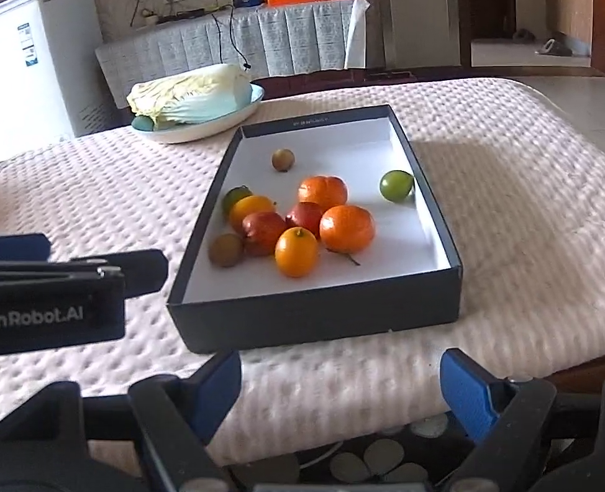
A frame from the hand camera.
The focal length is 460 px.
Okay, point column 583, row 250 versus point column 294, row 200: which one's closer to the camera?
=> Of point column 583, row 250 and point column 294, row 200, the lower depth value goes to point column 583, row 250.
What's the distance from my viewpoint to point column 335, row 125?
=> Looking through the camera, point column 335, row 125 is about 20.0 inches away.
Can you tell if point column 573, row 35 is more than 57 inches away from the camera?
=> Yes.
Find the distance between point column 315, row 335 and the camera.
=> The distance between the camera and point column 315, row 335 comes out to 10.7 inches.
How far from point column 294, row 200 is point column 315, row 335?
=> The segment joining point column 315, row 335 and point column 294, row 200 has a length of 7.2 inches.
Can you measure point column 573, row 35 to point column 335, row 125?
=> The distance from point column 573, row 35 to point column 335, row 125 is 126.1 inches.
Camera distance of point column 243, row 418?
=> The picture puts point column 243, row 418 at a depth of 9.4 inches.
